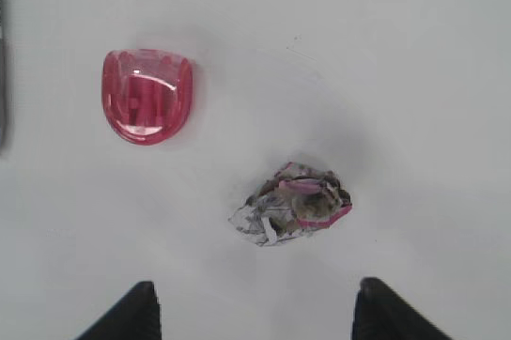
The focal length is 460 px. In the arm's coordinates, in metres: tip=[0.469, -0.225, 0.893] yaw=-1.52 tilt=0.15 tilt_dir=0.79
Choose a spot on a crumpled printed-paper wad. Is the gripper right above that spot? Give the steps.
Crumpled printed-paper wad: pixel (291, 203)
Going straight down, the gripper lands at: (270, 192)
Offset right in the picture ~ 0.010 m
Offset up in the picture ~ -0.003 m
Picture right, in the arm's axes = (cos(yaw), sin(yaw)) = (cos(-1.52), sin(-1.52)) = (0.051, -0.999)
Picture up, in the arm's axes = (-sin(yaw), cos(yaw)) = (0.999, 0.051)
Move = offset right * picture right + offset up * picture up = 0.010 * (0.051, -0.999) + (-0.003) * (0.999, 0.051) = (-0.002, -0.010) m
Target = tip + move = (0.469, -0.225) + (-0.002, -0.010) = (0.467, -0.235) m
Length of the move = sqrt((-0.002)**2 + (-0.010)**2) = 0.010 m
Lined up (within 0.02 m)? 0.010 < 0.02, so yes
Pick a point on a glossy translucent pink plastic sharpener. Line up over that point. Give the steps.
Glossy translucent pink plastic sharpener: pixel (146, 94)
Going straight down, the gripper lands at: (270, 192)
Offset right in the picture ~ -0.054 m
Offset up in the picture ~ 0.042 m
Picture right, in the arm's axes = (cos(yaw), sin(yaw)) = (cos(-1.52), sin(-1.52)) = (0.051, -0.999)
Picture up, in the arm's axes = (-sin(yaw), cos(yaw)) = (0.999, 0.051)
Move = offset right * picture right + offset up * picture up = -0.054 * (0.051, -0.999) + 0.042 * (0.999, 0.051) = (0.039, 0.056) m
Target = tip + move = (0.469, -0.225) + (0.039, 0.056) = (0.508, -0.169) m
Length of the move = sqrt(0.039**2 + 0.056**2) = 0.068 m
Lined up before moving (within 0.02 m)? 0.068 >= 0.02, so no
